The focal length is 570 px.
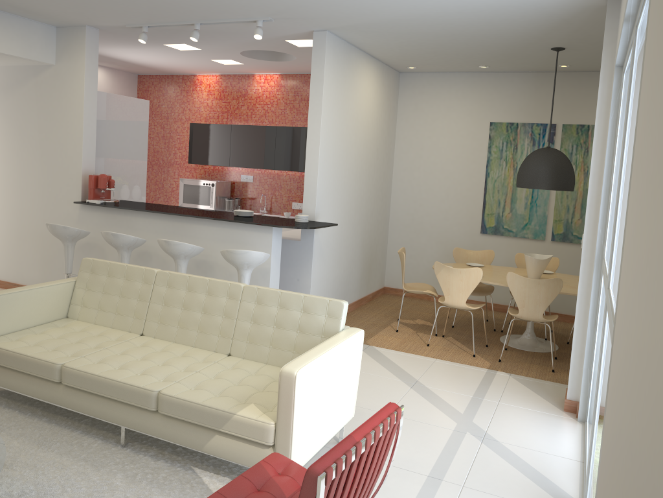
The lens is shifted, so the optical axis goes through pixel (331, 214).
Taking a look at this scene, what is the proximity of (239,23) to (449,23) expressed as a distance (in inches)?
82.1

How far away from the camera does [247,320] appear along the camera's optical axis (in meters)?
3.99

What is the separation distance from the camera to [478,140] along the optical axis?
7762 mm

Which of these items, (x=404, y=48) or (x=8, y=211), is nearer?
(x=404, y=48)

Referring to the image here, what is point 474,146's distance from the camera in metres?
7.78

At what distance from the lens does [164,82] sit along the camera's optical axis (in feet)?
32.5

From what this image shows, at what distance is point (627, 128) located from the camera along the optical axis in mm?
2867

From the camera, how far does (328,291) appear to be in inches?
259

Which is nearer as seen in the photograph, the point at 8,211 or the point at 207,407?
the point at 207,407

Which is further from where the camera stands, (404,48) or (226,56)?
(226,56)

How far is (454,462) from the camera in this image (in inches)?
142

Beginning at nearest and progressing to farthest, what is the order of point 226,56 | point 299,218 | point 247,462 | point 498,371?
point 247,462, point 498,371, point 299,218, point 226,56

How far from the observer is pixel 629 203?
1126 millimetres

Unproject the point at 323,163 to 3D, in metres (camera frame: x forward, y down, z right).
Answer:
(6.13, -0.56, -0.09)

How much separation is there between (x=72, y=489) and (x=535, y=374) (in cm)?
401

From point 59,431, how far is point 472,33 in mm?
4885

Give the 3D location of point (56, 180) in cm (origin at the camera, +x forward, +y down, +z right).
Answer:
(675, -41, -324)

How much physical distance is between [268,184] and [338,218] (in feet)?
9.16

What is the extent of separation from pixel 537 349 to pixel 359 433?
4.55 meters

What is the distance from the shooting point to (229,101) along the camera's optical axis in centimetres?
938

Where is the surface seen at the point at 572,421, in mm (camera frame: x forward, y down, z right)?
(4348, 1561, 1830)

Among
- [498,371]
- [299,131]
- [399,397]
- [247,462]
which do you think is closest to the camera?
[247,462]

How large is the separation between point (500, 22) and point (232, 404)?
4.02 meters
